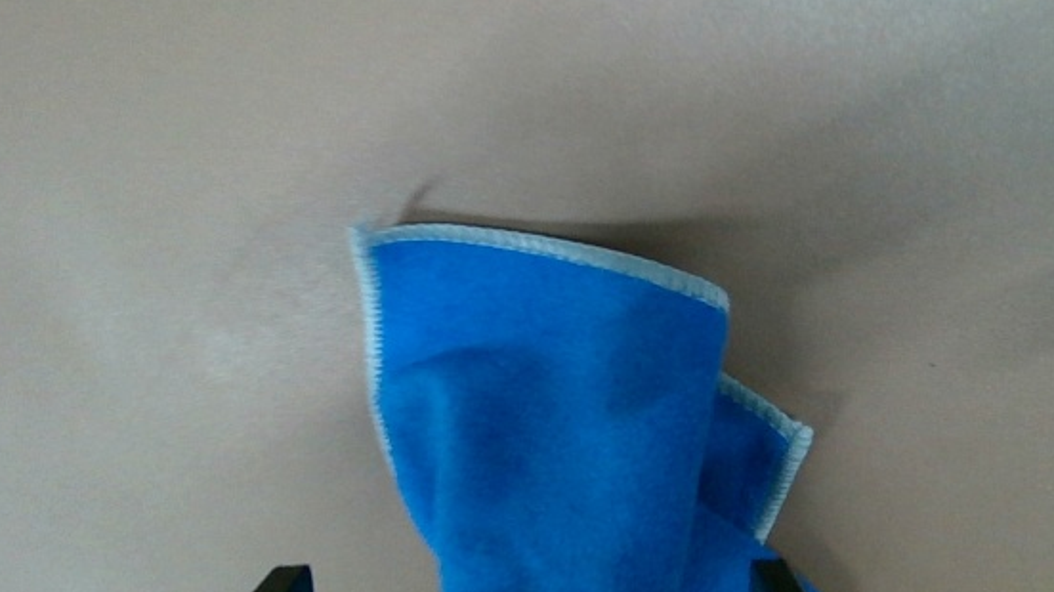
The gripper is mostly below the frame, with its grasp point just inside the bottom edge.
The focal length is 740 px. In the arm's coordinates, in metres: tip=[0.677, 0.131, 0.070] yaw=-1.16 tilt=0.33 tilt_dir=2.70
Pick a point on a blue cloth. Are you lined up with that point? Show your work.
Blue cloth: pixel (594, 482)
Where the gripper would land: (578, 480)
Offset right in the picture ≈ 0.004 m
Offset up in the picture ≈ 0.000 m
Picture right, in the arm's axes = (cos(yaw), sin(yaw)) = (cos(-1.16), sin(-1.16)) = (0.399, -0.917)
Picture up, in the arm's axes = (-sin(yaw), cos(yaw)) = (0.917, 0.399)
Move = offset right * picture right + offset up * picture up = 0.004 * (0.399, -0.917) + 0.000 * (0.917, 0.399) = (0.002, -0.004) m
Goal = tip + move = (0.677, 0.131) + (0.002, -0.004) = (0.679, 0.127) m
Length of the move = sqrt(0.002^2 + (-0.004)^2) = 0.004 m
Lined up (within 0.02 m)? 0.004 < 0.02, so yes
